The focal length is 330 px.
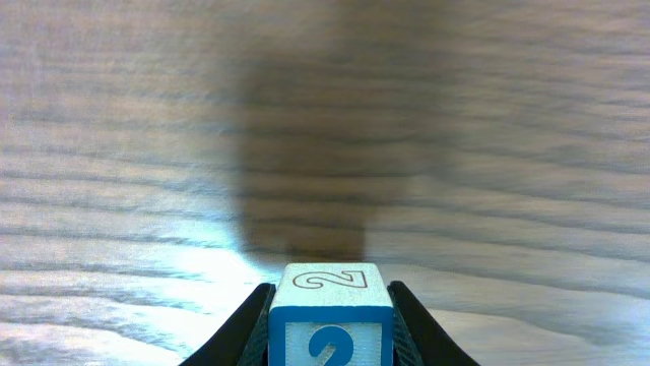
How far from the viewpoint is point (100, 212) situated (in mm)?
112

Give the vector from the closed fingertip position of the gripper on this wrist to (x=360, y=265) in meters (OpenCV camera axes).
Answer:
(0.011, -0.008, 0.007)

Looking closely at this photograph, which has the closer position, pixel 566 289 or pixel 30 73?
pixel 30 73

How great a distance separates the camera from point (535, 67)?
11.3 cm

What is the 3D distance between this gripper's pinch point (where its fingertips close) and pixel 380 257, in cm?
3.3

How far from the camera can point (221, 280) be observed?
11.8cm

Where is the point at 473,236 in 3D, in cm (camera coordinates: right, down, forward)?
(5.4, 1.9, 12.2)

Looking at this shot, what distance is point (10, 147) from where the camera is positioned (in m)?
0.11

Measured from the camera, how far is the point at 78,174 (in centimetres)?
10.9

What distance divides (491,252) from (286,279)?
0.262ft

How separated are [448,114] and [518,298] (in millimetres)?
77

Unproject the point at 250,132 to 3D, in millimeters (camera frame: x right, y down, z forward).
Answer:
(-26, -17, 111)

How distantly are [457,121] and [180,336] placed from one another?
4.98 inches

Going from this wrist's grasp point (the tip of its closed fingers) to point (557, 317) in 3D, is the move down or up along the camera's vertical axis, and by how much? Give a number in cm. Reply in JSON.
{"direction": "down", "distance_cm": 2.0}

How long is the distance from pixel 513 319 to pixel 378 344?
0.268 feet

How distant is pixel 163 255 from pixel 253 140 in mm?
52

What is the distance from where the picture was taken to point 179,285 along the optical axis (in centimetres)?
11.8

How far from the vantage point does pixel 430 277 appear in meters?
0.12

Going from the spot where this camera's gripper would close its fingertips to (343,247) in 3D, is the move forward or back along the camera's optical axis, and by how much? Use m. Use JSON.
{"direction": "forward", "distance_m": 0.024}

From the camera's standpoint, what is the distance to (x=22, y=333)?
0.12m

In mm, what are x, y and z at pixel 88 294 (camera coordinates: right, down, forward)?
(-85, 39, 116)

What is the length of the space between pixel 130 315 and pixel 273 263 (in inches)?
2.18

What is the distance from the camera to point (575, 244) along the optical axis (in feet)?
0.41
